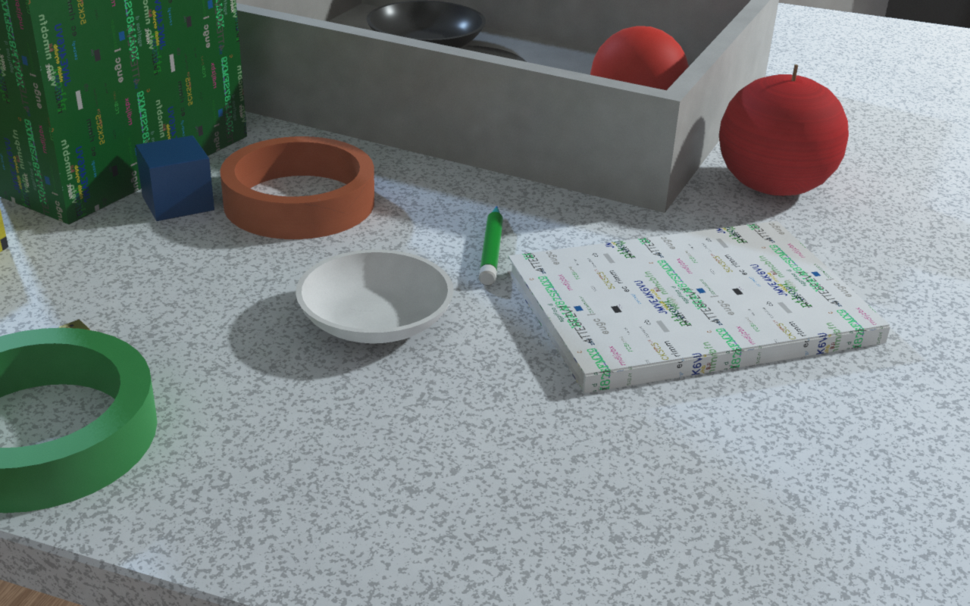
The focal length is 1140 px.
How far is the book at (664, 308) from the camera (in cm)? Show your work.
Real size ≈ 17.3 cm
Opposite edges: (541, 324), (846, 285)
Size in the image = √((846 − 541)² + (324 − 285)²) = 307 px
Distance = focal length × real size / size in the image = 1140 × 17.3 / 307 = 64.2 cm
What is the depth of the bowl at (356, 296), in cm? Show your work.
Real size ≈ 8.0 cm
Opposite edges: (296, 296), (452, 296)
Size in the image = 452 − 296 = 156 px
Distance = focal length × real size / size in the image = 1140 × 8.0 / 156 = 58.5 cm
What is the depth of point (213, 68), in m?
0.743
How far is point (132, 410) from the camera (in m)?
0.497
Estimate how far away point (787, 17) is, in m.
1.057
